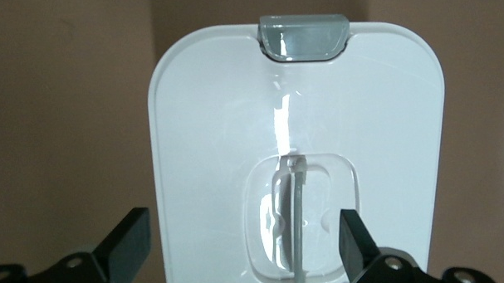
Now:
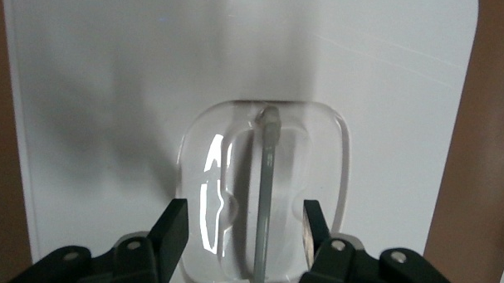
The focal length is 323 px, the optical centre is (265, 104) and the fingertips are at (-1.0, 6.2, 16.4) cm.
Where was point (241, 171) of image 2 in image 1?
[284, 200]
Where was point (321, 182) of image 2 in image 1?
[341, 204]
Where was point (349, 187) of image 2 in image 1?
[360, 207]
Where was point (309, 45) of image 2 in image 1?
[323, 119]
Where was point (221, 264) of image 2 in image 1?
[276, 261]
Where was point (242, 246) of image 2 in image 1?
[289, 249]
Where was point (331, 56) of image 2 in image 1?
[338, 124]
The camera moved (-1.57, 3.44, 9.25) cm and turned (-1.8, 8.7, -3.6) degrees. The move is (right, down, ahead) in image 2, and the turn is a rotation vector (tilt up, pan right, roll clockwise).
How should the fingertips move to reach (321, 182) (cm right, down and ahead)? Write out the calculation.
Same point in image 1: (341, 204)
Lens distortion: small
With the camera's turn undone = (341, 204) rotated by (1.8, -8.7, 3.6) degrees = (284, 194)
Disparity in x = 284 - 321 = -37 px
Pixels from centre = 284 - 265 = 19 px
Depth = (focal length * move right - pixels from centre * move ahead) / disparity = (323 * (-1.57) - 19 * 9.25) / (-37) = (-507.11 - 175.75) / (-37) = -682.86 / (-37) = 18.5 cm
Right of the camera = (x - centre x) * depth / focal length = (321 - 265) * 18.5 / 323 = 3.2 cm
Down from the camera = (y - centre y) * depth / focal length = (182 - 104) * 18.5 / 323 = 4.5 cm
Offset = (right, down, depth) - fingertips = (3.2, 4.5, 18.5) - (-1.0, 6.2, 16.4) = (4.2, -1.7, 2.1) cm
Between the fingers? no
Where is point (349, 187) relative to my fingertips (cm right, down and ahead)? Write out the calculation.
Same point in image 1: (360, 207)
Lens distortion: small
With the camera's turn undone = (360, 207) rotated by (1.8, -8.7, 3.6) degrees = (302, 197)
Disparity in x = 302 - 349 = -47 px
Pixels from centre = 302 - 265 = 37 px
Depth = (focal length * move right - pixels from centre * move ahead) / disparity = (323 * (-1.57) - 37 * 9.25) / (-47) = (-507.11 - 342.25) / (-47) = -849.36 / (-47) = 18.1 cm
Right of the camera = (x - centre x) * depth / focal length = (349 - 265) * 18.1 / 323 = 4.7 cm
Down from the camera = (y - centre y) * depth / focal length = (187 - 104) * 18.1 / 323 = 4.7 cm
Offset = (right, down, depth) - fingertips = (4.7, 4.7, 18.1) - (-1.0, 6.2, 16.4) = (5.7, -1.5, 1.7) cm
Between the fingers? no
